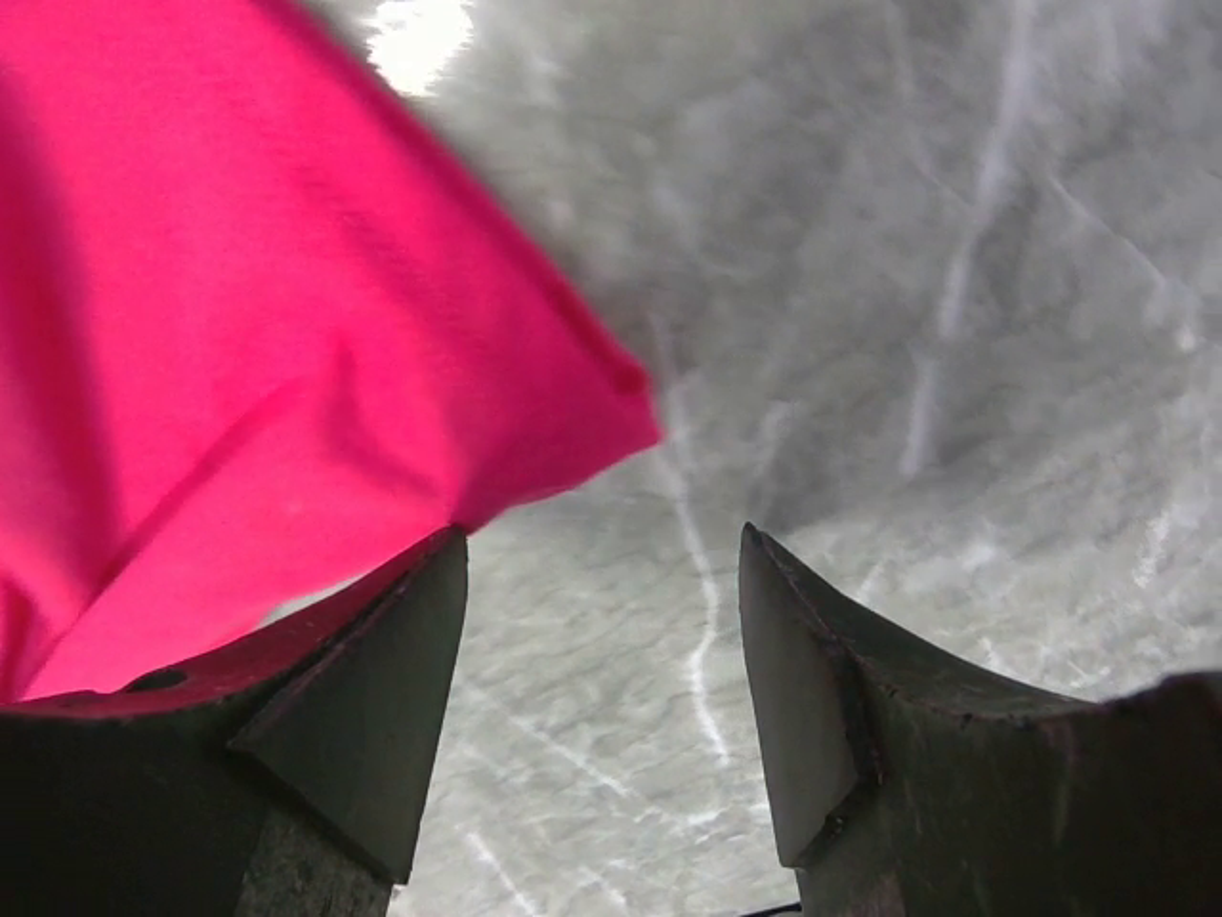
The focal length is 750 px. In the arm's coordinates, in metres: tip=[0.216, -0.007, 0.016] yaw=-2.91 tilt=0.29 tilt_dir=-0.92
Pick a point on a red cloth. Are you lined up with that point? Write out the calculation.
Red cloth: at (291, 354)
Spot straight below the gripper: (606, 518)
Gap right in the image: about -0.057 m
Gap up in the image: about 0.037 m
Image right, in the arm's axes = (cos(yaw), sin(yaw)) = (cos(-2.91), sin(-2.91)) = (-0.973, -0.230)
Image up, in the arm's axes = (-sin(yaw), cos(yaw)) = (0.230, -0.973)
Move = gap right * image right + gap up * image up = -0.057 * (-0.973, -0.230) + 0.037 * (0.230, -0.973) = (0.064, -0.023) m
Target = tip + move = (0.216, -0.007) + (0.064, -0.023) = (0.280, -0.030) m
Distance to move = sqrt(0.064^2 + (-0.023)^2) = 0.068 m
Lined up (within 0.02 m)? 0.068 >= 0.02, so no
